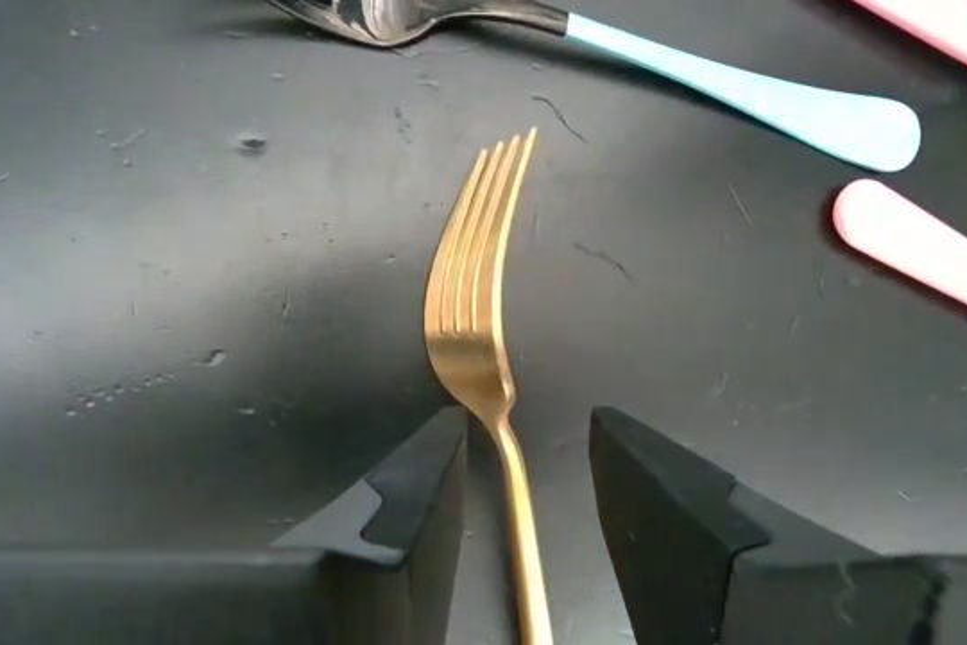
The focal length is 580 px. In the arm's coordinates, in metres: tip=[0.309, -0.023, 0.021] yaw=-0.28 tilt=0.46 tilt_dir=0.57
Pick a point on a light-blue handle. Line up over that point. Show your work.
Light-blue handle: pixel (864, 128)
Going straight down, the gripper lands at: (491, 414)
Gap right in the image: about 0.105 m
Gap up in the image: about 0.072 m
Image right, in the arm's axes = (cos(yaw), sin(yaw)) = (cos(-0.28), sin(-0.28)) = (0.961, -0.276)
Image up, in the arm's axes = (-sin(yaw), cos(yaw)) = (0.276, 0.961)
Move = gap right * image right + gap up * image up = 0.105 * (0.961, -0.276) + 0.072 * (0.276, 0.961) = (0.121, 0.040) m
New position = tip + move = (0.309, -0.023) + (0.121, 0.040) = (0.430, 0.017) m
Distance to move = sqrt(0.121^2 + 0.040^2) = 0.127 m
Lined up already (within 0.02 m)? 0.127 >= 0.02, so no
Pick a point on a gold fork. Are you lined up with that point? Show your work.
Gold fork: pixel (464, 280)
Going straight down, the gripper lands at: (491, 414)
Gap right in the image: about -0.005 m
Gap up in the image: about 0.030 m
Image right, in the arm's axes = (cos(yaw), sin(yaw)) = (cos(-0.28), sin(-0.28)) = (0.961, -0.276)
Image up, in the arm's axes = (-sin(yaw), cos(yaw)) = (0.276, 0.961)
Move = gap right * image right + gap up * image up = -0.005 * (0.961, -0.276) + 0.030 * (0.276, 0.961) = (0.003, 0.030) m
New position = tip + move = (0.309, -0.023) + (0.003, 0.030) = (0.312, 0.007) m
Distance to move = sqrt(0.003^2 + 0.030^2) = 0.030 m
Lined up (within 0.02 m)? 0.030 >= 0.02, so no
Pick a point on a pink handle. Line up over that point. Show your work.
Pink handle: pixel (883, 223)
Going straight down, the gripper lands at: (491, 414)
Gap right in the image: about 0.108 m
Gap up in the image: about 0.046 m
Image right, in the arm's axes = (cos(yaw), sin(yaw)) = (cos(-0.28), sin(-0.28)) = (0.961, -0.276)
Image up, in the arm's axes = (-sin(yaw), cos(yaw)) = (0.276, 0.961)
Move = gap right * image right + gap up * image up = 0.108 * (0.961, -0.276) + 0.046 * (0.276, 0.961) = (0.116, 0.014) m
New position = tip + move = (0.309, -0.023) + (0.116, 0.014) = (0.425, -0.009) m
Distance to move = sqrt(0.116^2 + 0.014^2) = 0.117 m
Lined up already (within 0.02 m)? 0.117 >= 0.02, so no
